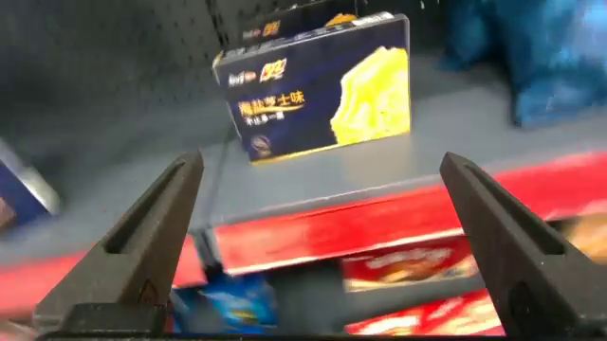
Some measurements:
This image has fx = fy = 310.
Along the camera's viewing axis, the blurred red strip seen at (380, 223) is 0.25m out.
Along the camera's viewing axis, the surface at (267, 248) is 0.26m out.
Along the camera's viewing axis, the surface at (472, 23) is 0.32m out.
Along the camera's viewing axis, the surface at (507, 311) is 0.08m out.
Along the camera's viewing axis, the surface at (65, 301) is 0.06m out.
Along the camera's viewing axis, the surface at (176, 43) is 0.47m out.
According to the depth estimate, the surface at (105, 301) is 0.06m from the camera.
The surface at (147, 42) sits 0.47m from the camera.
